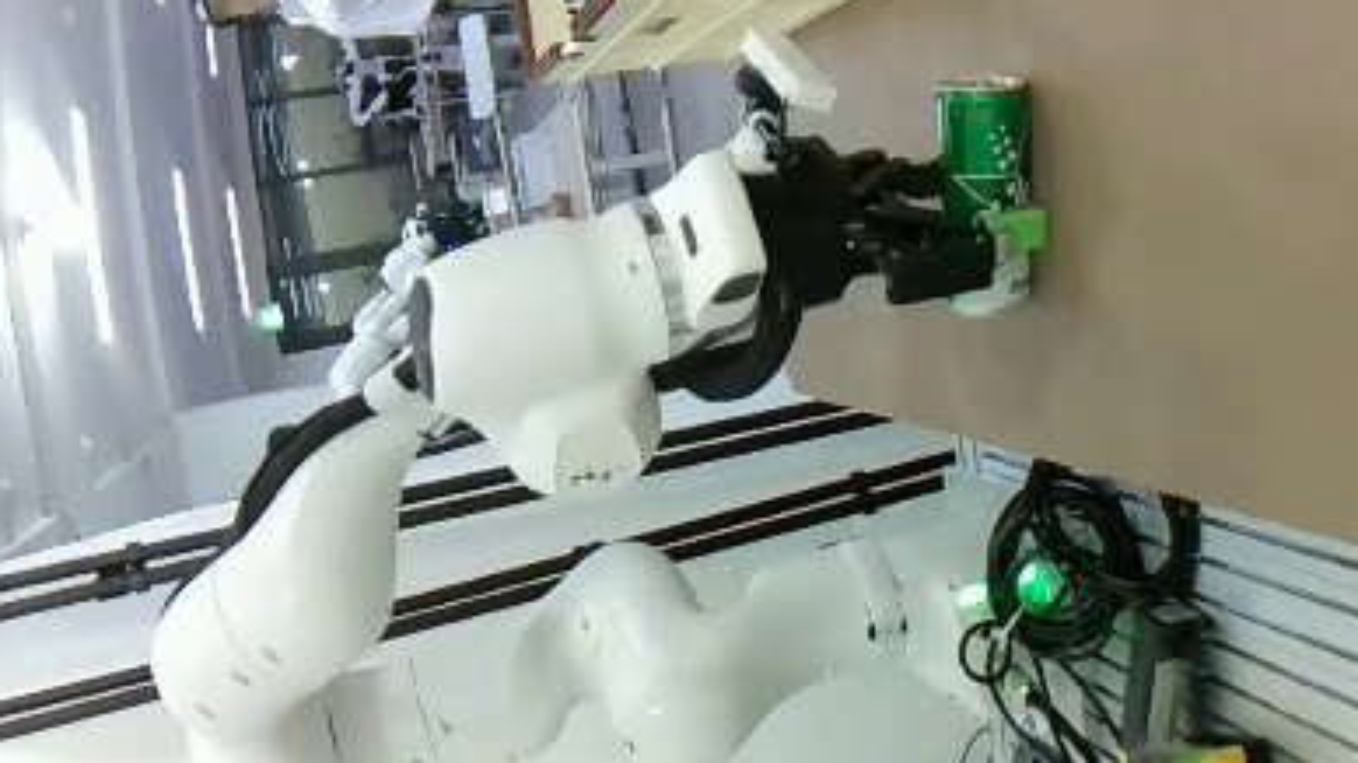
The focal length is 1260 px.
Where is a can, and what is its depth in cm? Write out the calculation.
Position in the image: (985, 110)
Opposite edges: (943, 194), (1030, 194)
Size in pixels = 1030 - 943 = 87 px
Real size ≈ 5.1 cm
Distance from the camera = focal length × real size / size in pixels = 1260 × 5.1 / 87 = 73.9 cm
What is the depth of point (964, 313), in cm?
83.5
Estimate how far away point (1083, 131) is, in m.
0.655
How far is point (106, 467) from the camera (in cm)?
449.2
